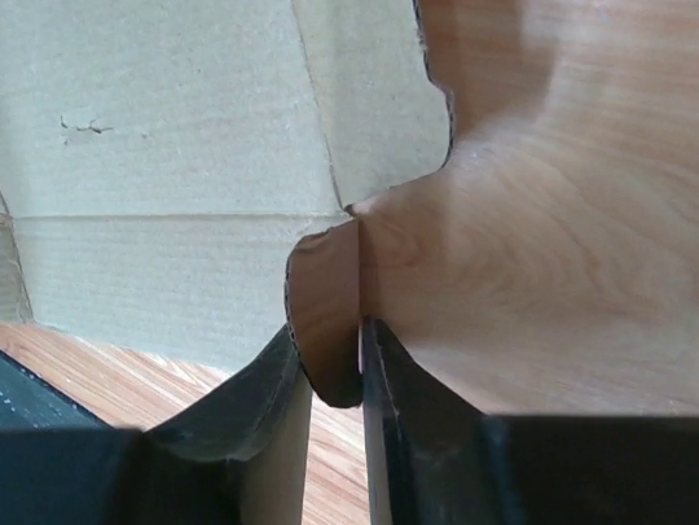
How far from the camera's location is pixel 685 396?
114 mm

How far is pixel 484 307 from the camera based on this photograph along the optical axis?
0.129 metres

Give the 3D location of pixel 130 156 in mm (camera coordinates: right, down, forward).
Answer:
(-68, -33, 170)

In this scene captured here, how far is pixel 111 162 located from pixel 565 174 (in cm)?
13.7

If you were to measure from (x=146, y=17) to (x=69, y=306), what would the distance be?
0.138 metres

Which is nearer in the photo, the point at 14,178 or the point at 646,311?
the point at 646,311

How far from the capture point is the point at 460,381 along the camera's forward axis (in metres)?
0.144

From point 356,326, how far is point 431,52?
6.6 cm

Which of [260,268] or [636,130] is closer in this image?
[636,130]

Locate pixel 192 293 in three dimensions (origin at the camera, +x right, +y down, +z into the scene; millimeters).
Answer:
(-53, 10, 184)

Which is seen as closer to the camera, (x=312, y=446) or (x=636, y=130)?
(x=636, y=130)

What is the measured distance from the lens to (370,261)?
0.141 meters

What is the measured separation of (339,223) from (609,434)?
109 mm

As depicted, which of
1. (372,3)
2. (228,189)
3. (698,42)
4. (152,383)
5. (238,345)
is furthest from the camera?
(152,383)

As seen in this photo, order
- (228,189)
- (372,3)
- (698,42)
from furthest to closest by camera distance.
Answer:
(228,189), (372,3), (698,42)

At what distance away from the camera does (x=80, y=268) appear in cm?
21.4

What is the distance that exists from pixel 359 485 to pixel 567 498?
169 millimetres

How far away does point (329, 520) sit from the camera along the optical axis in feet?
0.688

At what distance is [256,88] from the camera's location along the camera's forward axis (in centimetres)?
13.4

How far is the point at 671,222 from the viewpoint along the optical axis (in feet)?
0.329

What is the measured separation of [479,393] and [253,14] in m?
0.107

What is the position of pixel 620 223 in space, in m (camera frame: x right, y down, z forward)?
(0.051, -0.007, 0.105)

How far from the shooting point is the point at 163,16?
139mm
